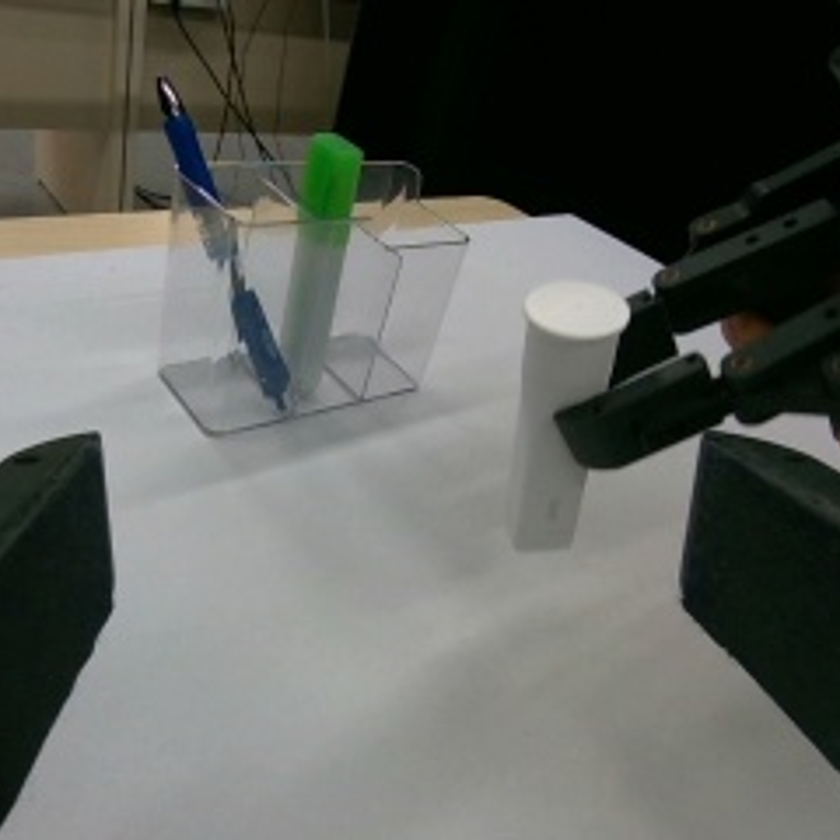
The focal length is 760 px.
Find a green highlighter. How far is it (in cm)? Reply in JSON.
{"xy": [337, 159], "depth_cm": 30.4}
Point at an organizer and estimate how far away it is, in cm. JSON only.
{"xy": [393, 250], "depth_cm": 32.8}
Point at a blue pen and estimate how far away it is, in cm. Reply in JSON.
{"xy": [253, 334], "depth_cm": 31.3}
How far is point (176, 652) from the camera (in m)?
0.245
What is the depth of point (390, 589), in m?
0.287
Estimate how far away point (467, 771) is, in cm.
23.2
